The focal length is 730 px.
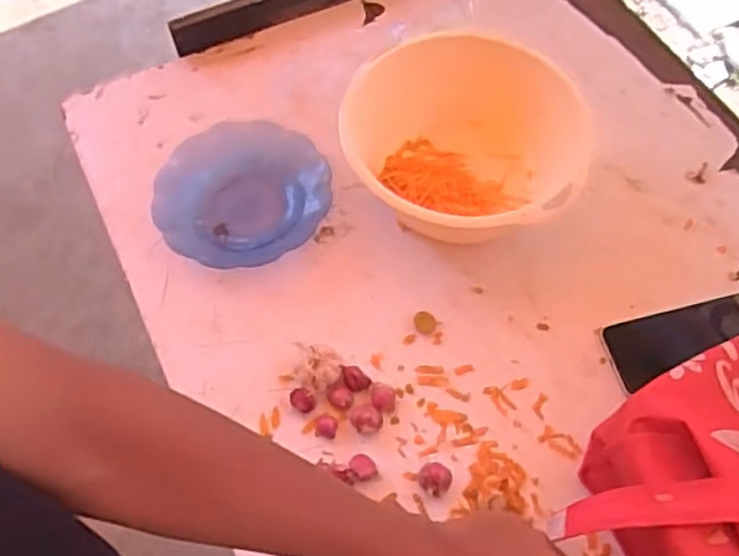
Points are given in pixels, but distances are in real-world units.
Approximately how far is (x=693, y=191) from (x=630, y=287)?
0.16 meters

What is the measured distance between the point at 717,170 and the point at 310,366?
1.683ft

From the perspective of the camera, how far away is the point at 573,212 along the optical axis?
77.7cm

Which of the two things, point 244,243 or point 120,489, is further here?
point 244,243

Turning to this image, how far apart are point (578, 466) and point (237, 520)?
365mm

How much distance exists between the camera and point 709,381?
0.58 m

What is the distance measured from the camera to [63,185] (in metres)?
1.83

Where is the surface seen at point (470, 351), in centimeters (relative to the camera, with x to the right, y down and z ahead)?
(9.9, 7.2, 71.2)

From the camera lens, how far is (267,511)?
0.40m

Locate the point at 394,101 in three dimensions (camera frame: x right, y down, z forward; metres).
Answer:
(0.029, -0.197, 0.816)

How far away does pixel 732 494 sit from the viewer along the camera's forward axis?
49.1cm

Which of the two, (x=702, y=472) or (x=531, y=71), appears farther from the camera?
(x=531, y=71)

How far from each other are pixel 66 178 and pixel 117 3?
71.9 centimetres

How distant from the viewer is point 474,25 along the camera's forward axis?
859mm

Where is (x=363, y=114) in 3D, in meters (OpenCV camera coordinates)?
(-0.005, -0.180, 0.810)

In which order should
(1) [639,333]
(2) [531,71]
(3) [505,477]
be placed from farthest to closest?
(2) [531,71]
(1) [639,333]
(3) [505,477]

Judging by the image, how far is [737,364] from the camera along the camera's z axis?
23.10 inches

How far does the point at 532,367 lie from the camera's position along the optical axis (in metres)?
0.70

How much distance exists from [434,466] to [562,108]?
41.3 centimetres

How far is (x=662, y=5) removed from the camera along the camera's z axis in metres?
2.39

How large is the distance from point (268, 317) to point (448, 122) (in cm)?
30.4

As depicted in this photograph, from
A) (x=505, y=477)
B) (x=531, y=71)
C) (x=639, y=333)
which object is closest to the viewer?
(x=505, y=477)

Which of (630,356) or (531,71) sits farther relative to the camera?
(531,71)
